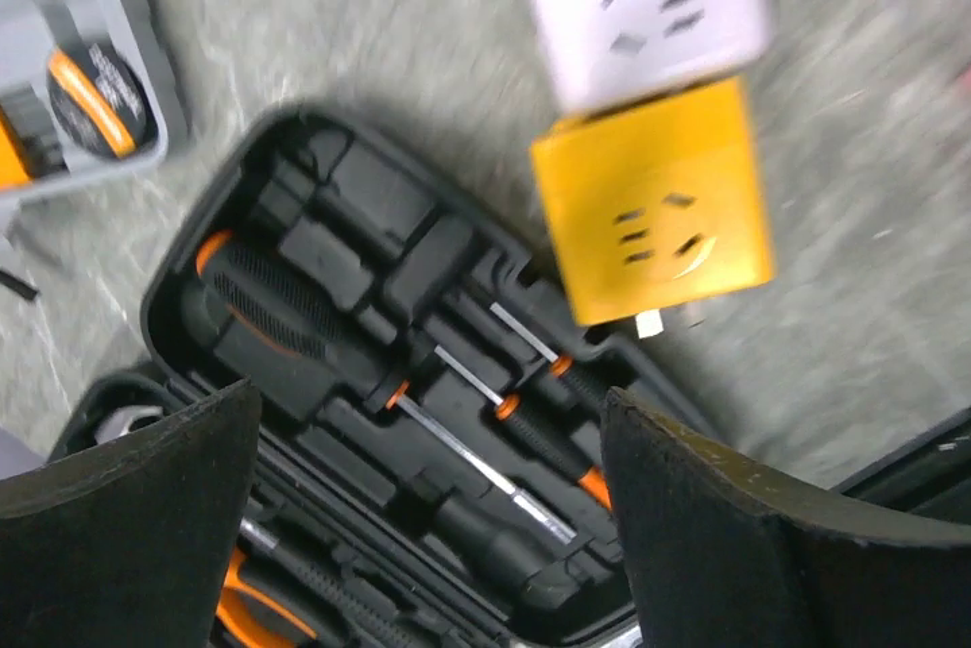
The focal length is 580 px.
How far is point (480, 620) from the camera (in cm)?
28.4
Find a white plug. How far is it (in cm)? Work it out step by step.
Position in the image: (629, 47)
Opposite edges: (546, 58), (757, 58)
Size in pixels = 757 - 546 = 211 px
Real size ≈ 5.4 cm
Distance = focal length · real size / size in pixels = 580 · 5.4 / 211 = 14.8 cm
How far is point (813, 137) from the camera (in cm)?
20.4
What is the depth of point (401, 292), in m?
0.240
